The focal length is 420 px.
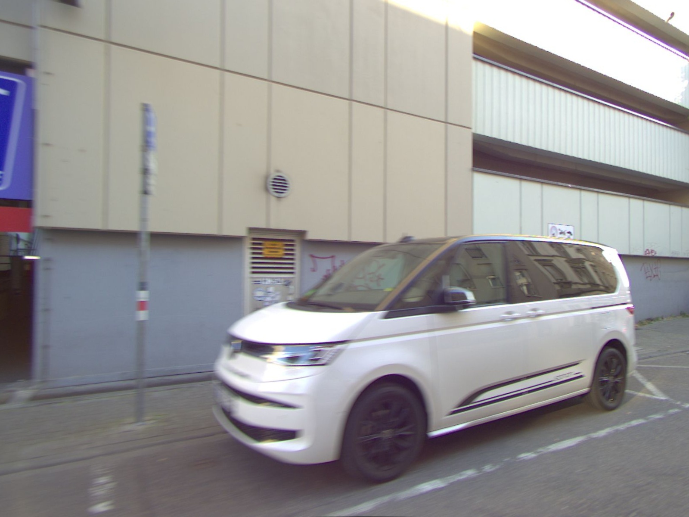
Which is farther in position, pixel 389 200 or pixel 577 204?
pixel 577 204

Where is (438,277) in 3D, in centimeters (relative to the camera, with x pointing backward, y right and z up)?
(-351, 79, -15)

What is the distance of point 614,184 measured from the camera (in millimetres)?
15319

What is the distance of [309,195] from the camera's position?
7.15 metres

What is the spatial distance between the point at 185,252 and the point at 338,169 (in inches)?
111

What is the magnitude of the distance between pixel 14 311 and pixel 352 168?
11.8 meters

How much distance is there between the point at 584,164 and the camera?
484 inches

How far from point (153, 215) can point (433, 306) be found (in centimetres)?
443

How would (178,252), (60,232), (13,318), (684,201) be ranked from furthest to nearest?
(684,201) → (13,318) → (178,252) → (60,232)

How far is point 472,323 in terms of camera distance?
3.60 metres

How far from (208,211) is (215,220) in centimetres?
17

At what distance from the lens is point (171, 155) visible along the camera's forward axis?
20.2 ft

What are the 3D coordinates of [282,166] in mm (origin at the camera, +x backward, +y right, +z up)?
(-6935, -1000, 1420)

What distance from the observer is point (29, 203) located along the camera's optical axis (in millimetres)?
5463

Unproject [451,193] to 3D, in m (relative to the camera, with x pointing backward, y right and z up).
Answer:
(-8.58, 2.19, 1.28)

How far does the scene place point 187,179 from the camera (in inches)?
247

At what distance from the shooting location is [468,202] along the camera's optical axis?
886cm

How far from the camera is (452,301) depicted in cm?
352

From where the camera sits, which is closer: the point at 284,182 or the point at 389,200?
the point at 284,182

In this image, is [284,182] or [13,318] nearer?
[284,182]

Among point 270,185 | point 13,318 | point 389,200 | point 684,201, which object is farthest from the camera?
point 684,201

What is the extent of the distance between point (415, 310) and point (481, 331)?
0.74 meters

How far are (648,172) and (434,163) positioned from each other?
340 inches
